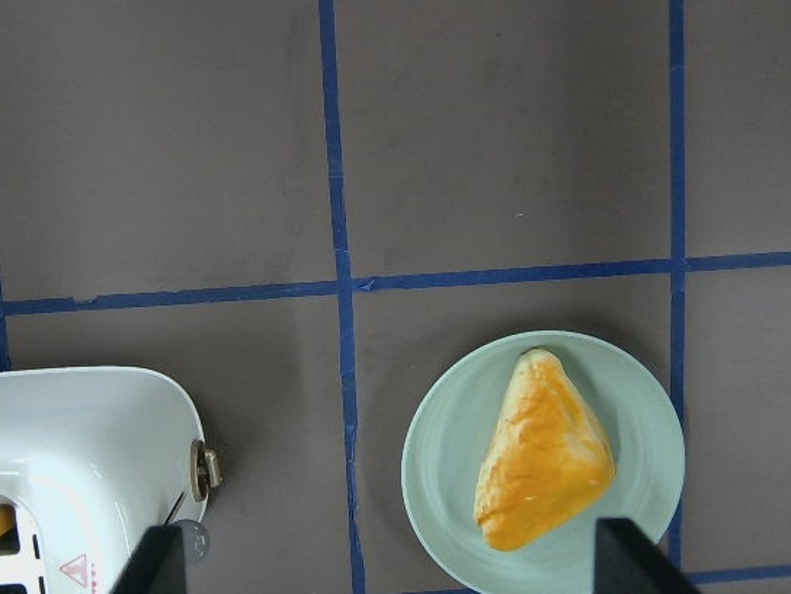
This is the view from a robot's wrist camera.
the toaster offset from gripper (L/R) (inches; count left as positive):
5.3
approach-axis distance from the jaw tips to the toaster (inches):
7.0
